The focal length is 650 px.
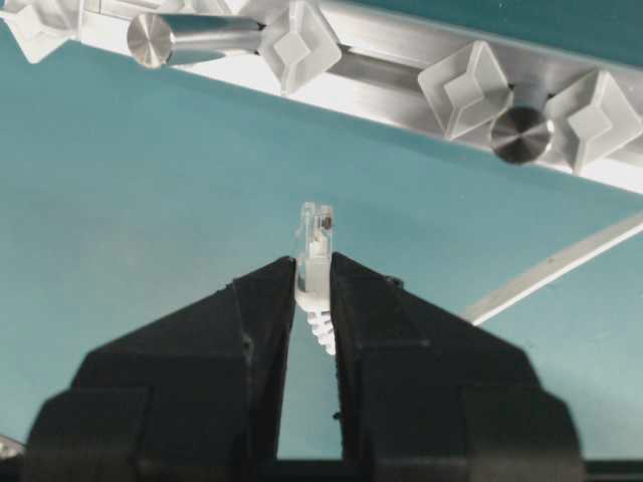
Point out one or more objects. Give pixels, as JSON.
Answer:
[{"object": "clear plug", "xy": [313, 242]}]

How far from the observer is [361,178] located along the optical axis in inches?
8.91

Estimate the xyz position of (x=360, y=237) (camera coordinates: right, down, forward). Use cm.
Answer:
(1.5, -0.5, 23.2)

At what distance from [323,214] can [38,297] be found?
18.1cm

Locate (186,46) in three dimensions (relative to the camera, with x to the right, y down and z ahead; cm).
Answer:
(-3.0, -4.7, 15.0)

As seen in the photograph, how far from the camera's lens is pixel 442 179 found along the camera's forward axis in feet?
0.71

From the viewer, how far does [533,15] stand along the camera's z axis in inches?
7.58

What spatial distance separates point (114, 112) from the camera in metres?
0.25

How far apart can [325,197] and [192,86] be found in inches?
2.47

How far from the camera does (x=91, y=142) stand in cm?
25.6

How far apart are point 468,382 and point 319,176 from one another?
157 millimetres

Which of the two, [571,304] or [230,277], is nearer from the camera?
[571,304]

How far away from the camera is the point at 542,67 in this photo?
169 millimetres

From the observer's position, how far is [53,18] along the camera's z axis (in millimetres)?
204

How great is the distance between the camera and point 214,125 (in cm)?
23.8

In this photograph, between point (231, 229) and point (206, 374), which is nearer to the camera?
point (206, 374)

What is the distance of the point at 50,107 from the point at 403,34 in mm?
152

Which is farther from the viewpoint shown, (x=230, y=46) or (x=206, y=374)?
(x=230, y=46)
